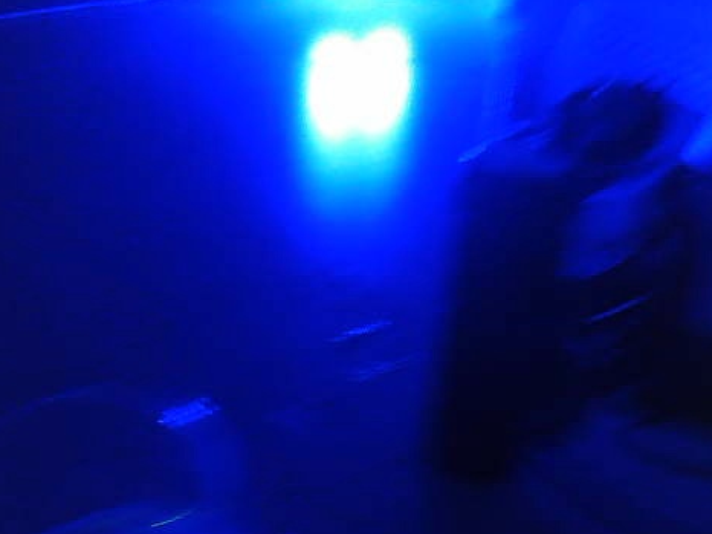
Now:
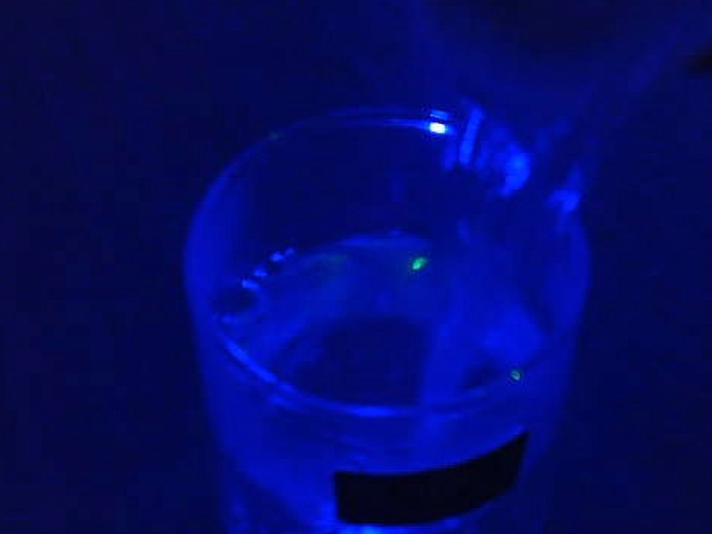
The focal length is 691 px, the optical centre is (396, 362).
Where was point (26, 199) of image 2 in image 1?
out of view
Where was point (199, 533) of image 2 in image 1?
out of view
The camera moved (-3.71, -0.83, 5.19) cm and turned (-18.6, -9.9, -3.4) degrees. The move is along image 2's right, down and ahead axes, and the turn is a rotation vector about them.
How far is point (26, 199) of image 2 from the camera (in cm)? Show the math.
Match in image 1: out of view, so can't triangulate
Estimated depth ≈ 41.5 cm
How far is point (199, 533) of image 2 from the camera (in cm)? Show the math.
Match in image 1: out of view, so can't triangulate
Estimated depth ≈ 30.5 cm
